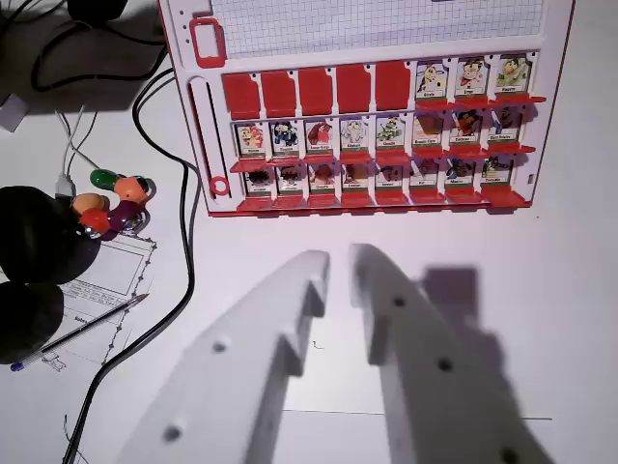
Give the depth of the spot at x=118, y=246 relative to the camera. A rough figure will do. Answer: 35 centimeters.
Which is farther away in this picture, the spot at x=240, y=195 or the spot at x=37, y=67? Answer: The spot at x=37, y=67.
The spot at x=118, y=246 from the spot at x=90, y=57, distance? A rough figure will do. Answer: 27 centimeters.
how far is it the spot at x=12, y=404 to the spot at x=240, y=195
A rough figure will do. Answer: 29 centimeters.
